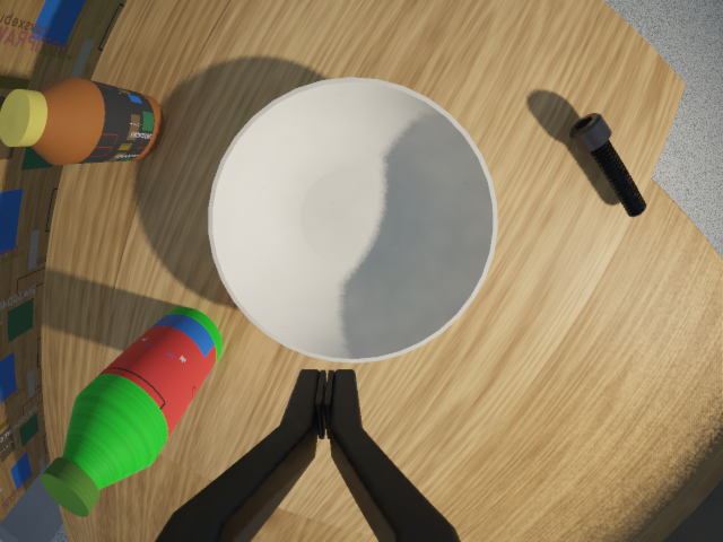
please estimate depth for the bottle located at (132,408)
About 160 mm.
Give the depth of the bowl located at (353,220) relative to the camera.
Roughly 254 mm.
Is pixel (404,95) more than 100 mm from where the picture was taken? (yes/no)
Yes.
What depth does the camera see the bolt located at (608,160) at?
It's 222 mm away.
